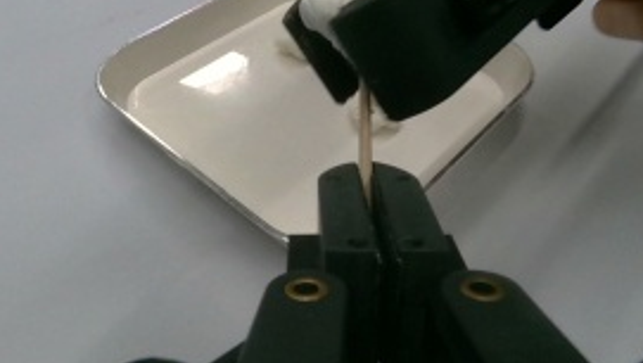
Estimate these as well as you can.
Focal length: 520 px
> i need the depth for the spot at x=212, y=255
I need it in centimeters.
18.0 centimeters
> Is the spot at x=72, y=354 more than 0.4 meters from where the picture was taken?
nope
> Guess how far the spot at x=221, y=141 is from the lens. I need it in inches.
8.5 inches
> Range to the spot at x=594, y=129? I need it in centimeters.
22.4 centimeters
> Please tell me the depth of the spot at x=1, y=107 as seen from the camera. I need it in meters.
0.233 meters
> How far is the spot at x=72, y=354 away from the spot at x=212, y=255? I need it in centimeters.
5.3 centimeters
